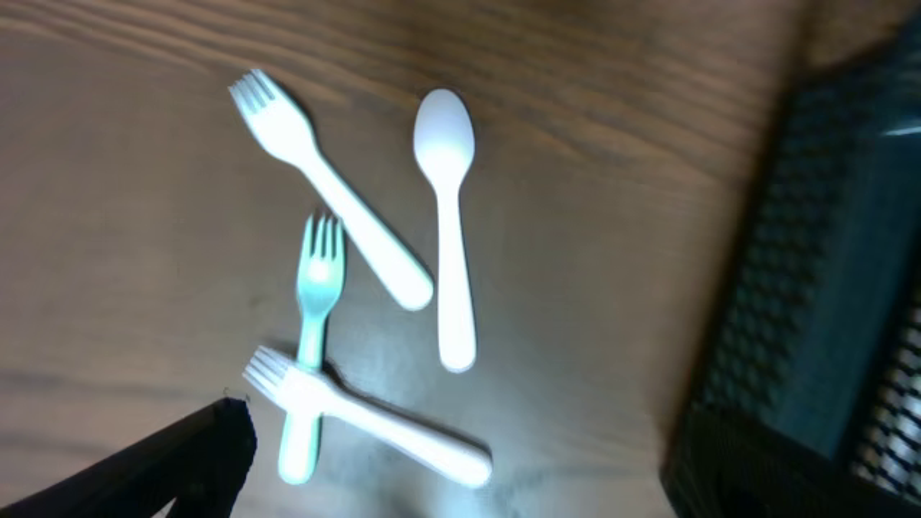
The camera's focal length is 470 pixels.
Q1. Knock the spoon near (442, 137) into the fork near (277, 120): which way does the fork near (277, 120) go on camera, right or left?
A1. left

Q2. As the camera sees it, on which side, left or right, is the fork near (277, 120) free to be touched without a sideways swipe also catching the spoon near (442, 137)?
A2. left

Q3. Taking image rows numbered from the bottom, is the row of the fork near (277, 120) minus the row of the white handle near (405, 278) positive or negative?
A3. positive

